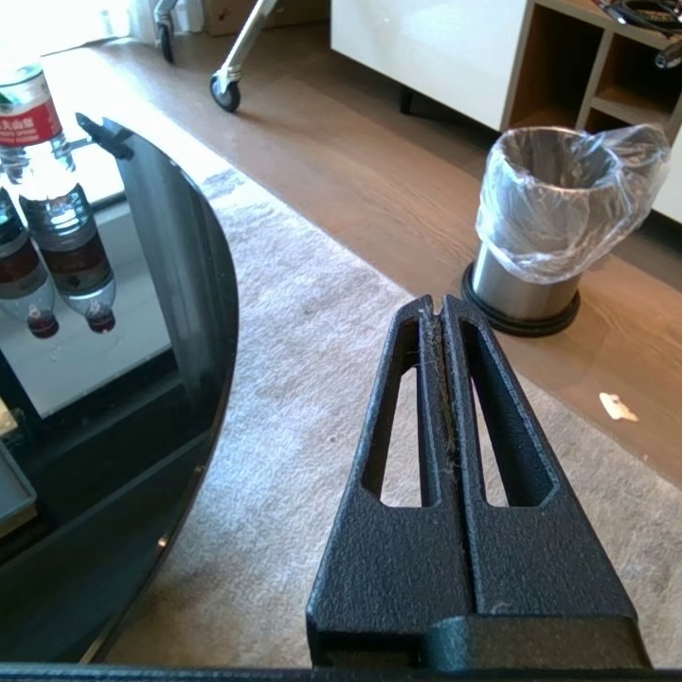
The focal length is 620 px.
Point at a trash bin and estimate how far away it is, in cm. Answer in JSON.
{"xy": [541, 219], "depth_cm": 94.0}
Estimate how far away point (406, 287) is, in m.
1.22
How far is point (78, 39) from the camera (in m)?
1.92
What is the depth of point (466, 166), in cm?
153.8
